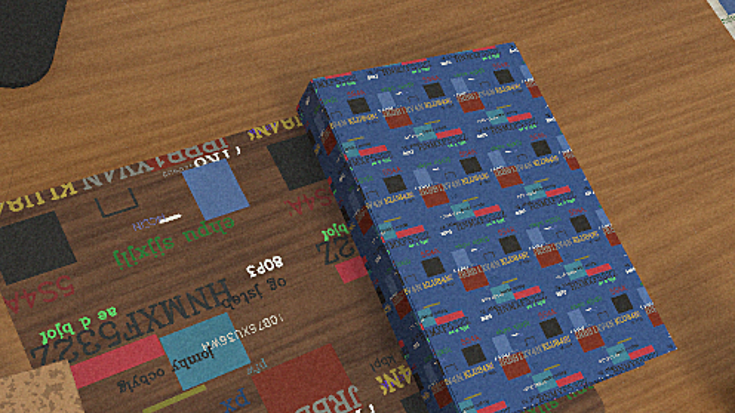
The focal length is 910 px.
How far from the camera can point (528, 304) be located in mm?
548

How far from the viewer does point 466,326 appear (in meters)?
0.526

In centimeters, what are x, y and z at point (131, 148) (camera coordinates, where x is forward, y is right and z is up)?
(54.0, -14.2, 3.5)

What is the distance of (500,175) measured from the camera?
0.585 meters

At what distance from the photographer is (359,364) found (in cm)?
52.8

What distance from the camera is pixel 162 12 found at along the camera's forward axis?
1.947 ft

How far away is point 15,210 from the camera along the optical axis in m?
0.496

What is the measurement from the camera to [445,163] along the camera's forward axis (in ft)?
1.885

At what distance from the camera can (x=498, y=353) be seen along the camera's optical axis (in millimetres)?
525

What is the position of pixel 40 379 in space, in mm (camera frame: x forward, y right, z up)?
(385, -143, -76)

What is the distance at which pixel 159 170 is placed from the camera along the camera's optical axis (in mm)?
539

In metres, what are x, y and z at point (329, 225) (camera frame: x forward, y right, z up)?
(0.564, -0.024, -0.012)
